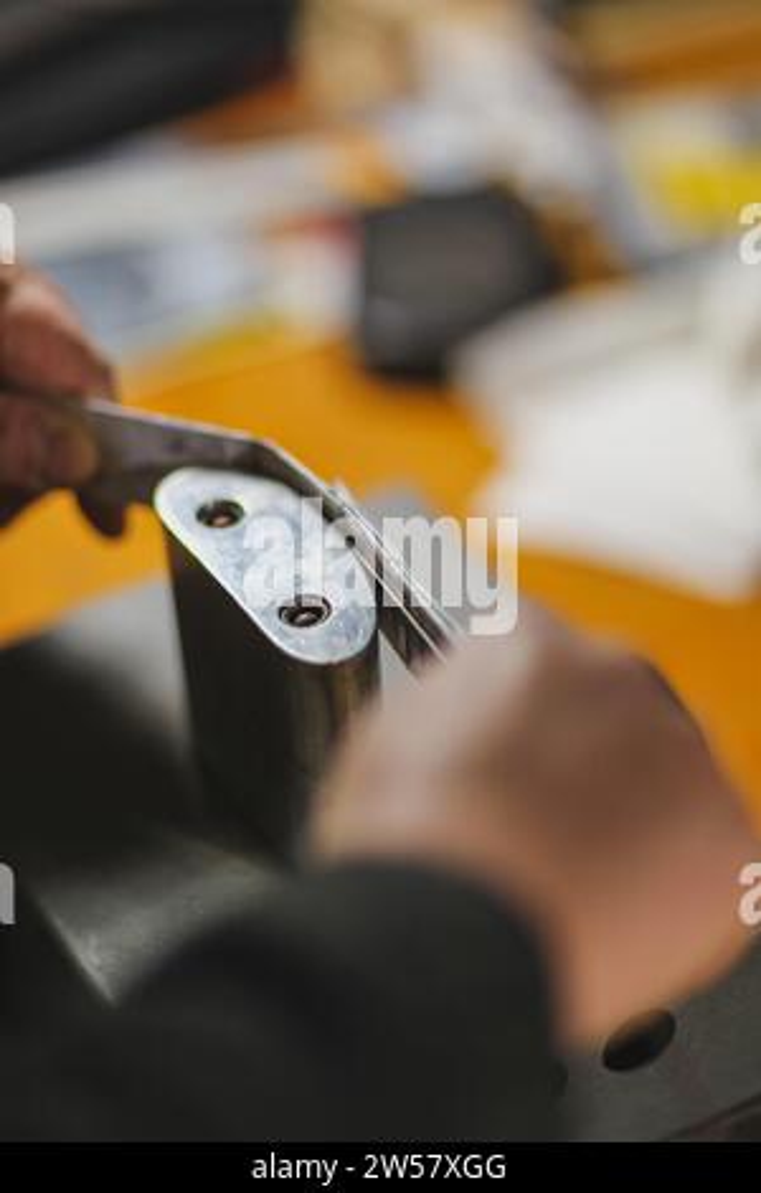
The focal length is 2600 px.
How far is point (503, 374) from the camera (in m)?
1.353
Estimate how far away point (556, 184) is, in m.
1.443
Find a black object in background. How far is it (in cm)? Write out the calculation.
Location: (445, 275)
Opposite edges: (358, 341), (531, 214)
Apparent span = sqrt((531 - 358)^2 + (341 - 214)^2) = 215 px
Physical span ≈ 11.5 cm
Depth = focal length * physical span / apparent span = 2600 * 11.5 / 215 = 139.1 cm
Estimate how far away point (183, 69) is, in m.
1.603
